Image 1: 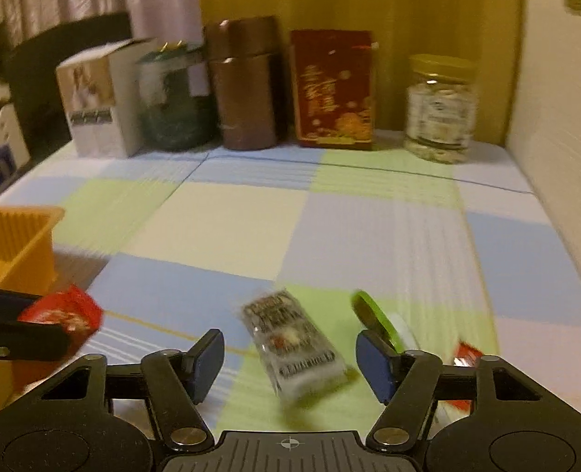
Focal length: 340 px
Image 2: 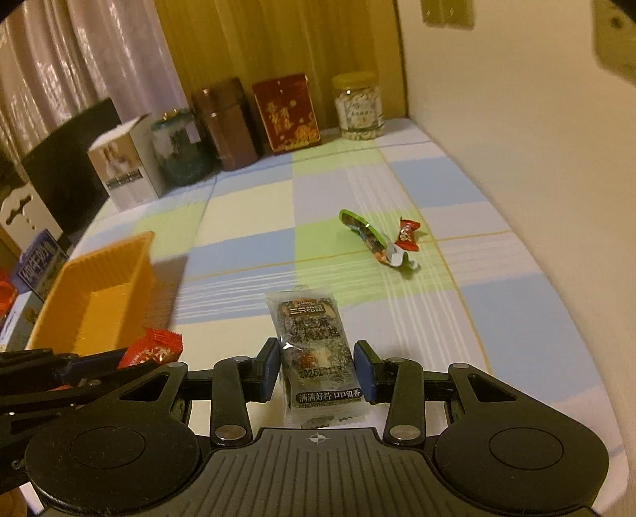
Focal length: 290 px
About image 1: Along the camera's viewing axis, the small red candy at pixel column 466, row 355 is 0.179 m out.
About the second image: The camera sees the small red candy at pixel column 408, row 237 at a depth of 0.341 m.
